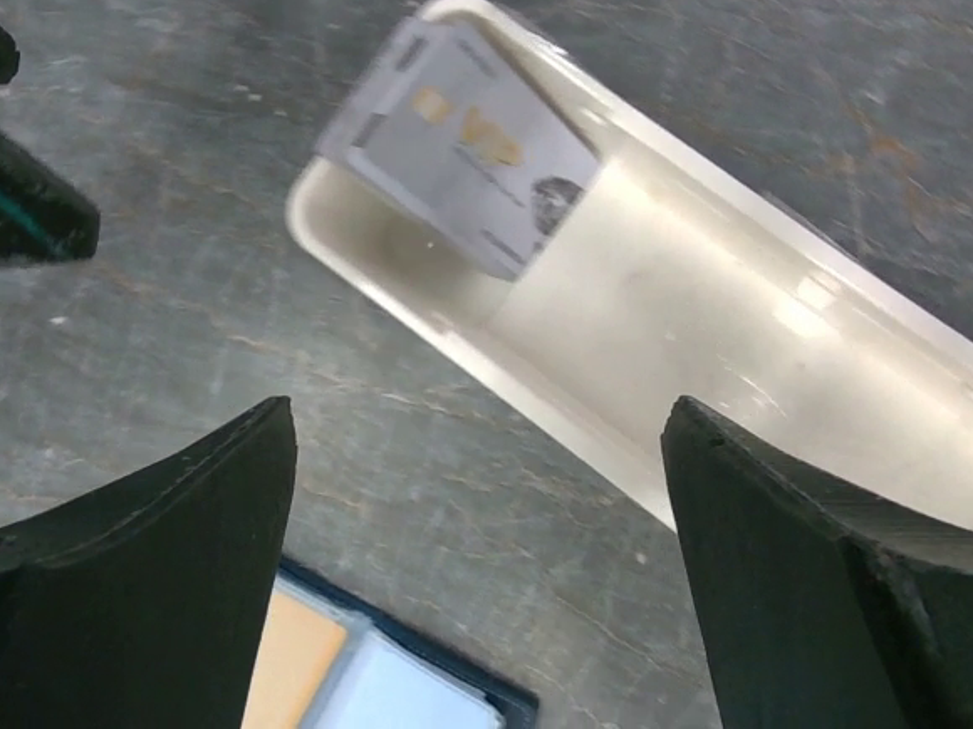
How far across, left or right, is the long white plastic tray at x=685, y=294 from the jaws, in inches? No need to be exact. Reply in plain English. The horizontal offset in the image from the tool tip to the long white plastic tray at x=685, y=294 is 3 inches to the right.
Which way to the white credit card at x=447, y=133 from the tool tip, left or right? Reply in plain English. Relative to the gripper, the white credit card at x=447, y=133 is on the left.
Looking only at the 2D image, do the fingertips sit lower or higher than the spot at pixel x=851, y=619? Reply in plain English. In the 2D image, the fingertips appear higher than the spot at pixel x=851, y=619.
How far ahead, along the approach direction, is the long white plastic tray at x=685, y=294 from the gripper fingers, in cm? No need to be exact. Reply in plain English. To be level with the long white plastic tray at x=685, y=294, the gripper must still advance 10 centimeters.
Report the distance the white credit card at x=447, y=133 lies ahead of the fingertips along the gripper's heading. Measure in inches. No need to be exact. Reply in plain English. Along the tool axis, the white credit card at x=447, y=133 sits beyond the tool tip by 5 inches.
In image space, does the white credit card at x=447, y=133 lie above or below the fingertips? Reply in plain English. The white credit card at x=447, y=133 appears above the fingertips in the frame.
